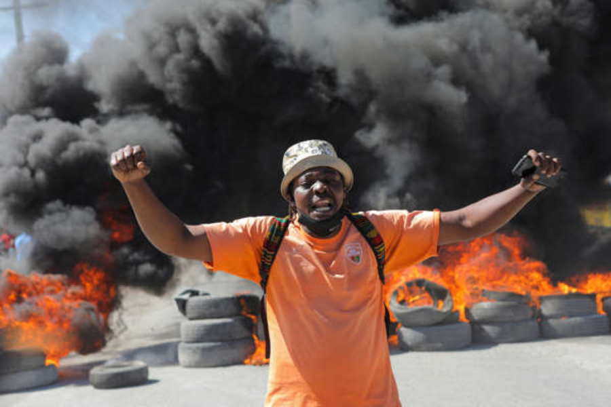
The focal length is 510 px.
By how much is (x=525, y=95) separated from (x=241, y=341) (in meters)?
11.9

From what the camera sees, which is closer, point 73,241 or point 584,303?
point 584,303

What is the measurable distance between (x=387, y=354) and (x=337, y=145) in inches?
568

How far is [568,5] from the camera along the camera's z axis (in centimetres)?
1672

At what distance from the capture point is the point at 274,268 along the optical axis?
2215 millimetres

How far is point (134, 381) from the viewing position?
7.73 metres

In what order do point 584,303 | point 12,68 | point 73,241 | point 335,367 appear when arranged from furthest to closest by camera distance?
1. point 12,68
2. point 73,241
3. point 584,303
4. point 335,367

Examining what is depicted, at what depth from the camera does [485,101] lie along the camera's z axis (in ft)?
52.0

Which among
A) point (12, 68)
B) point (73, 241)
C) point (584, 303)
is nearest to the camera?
point (584, 303)

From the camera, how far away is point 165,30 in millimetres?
15930

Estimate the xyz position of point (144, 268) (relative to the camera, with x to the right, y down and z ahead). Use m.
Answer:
(-4.15, 1.67, 13.18)

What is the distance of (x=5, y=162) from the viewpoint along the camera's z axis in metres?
12.8

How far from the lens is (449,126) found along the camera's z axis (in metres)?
15.3

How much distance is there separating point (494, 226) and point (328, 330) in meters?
0.92

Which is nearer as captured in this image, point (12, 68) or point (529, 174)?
point (529, 174)

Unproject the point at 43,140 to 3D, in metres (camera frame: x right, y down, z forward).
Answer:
(-6.56, -1.57, 12.85)

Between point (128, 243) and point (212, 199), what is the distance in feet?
9.61

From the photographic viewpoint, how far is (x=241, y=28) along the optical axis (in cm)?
1605

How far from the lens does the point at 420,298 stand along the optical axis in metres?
10.1

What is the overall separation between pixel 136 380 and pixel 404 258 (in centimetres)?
659

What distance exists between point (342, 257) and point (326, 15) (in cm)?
1501

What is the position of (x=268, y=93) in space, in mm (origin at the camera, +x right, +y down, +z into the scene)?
(-1197, -3546, 16578)

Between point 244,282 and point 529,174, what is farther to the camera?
point 244,282
